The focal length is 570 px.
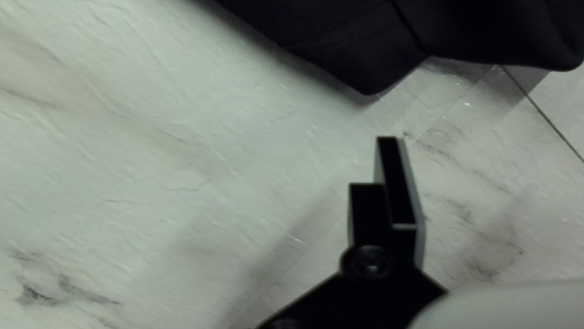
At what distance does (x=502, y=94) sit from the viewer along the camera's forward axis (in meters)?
0.246

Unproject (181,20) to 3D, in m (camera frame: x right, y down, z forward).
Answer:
(-0.040, -0.053, 0.212)

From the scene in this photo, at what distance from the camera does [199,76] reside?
8.72 inches

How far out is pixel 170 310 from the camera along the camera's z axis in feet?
0.861

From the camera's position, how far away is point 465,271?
0.924ft

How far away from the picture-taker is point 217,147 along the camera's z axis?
23.4 cm

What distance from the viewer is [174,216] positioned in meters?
0.244

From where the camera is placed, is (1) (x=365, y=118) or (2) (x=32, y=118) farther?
(1) (x=365, y=118)

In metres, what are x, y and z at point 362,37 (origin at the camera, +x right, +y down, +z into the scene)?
(0.026, -0.047, 0.208)

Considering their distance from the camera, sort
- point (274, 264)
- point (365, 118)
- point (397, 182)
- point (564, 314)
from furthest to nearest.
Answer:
point (274, 264) > point (365, 118) > point (397, 182) > point (564, 314)

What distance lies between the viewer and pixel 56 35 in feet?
0.679

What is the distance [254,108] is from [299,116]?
0.019 m

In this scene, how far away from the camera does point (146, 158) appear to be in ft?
0.759

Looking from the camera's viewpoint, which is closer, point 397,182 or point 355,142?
point 397,182

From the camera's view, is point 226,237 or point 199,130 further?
point 226,237

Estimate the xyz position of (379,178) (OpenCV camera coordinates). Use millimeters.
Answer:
(20, 3, 127)

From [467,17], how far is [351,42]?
4.3cm

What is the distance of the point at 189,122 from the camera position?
0.749 ft

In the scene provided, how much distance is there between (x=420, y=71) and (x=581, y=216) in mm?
121

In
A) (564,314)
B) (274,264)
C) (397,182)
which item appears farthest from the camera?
(274,264)

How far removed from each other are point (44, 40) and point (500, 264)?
0.747 ft

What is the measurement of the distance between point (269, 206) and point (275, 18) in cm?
8.5

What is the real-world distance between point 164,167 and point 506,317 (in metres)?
0.179
